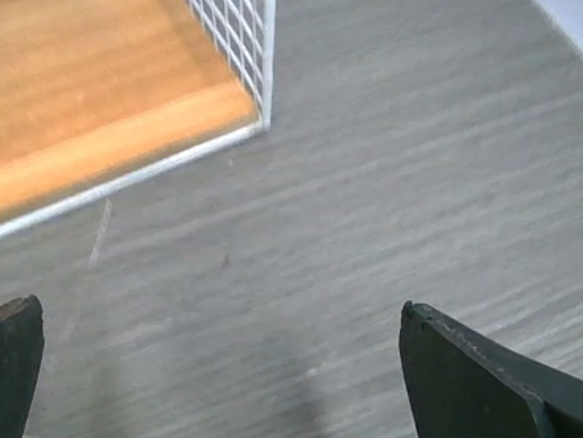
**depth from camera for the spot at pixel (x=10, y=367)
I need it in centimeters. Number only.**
12.3

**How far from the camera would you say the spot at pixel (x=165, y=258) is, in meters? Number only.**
0.231

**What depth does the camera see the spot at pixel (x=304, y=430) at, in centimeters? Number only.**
20.1

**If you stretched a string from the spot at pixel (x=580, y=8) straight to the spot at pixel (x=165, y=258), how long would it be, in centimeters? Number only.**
25.8

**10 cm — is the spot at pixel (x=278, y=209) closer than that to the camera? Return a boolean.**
False

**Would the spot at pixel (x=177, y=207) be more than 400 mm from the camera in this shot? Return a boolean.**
False

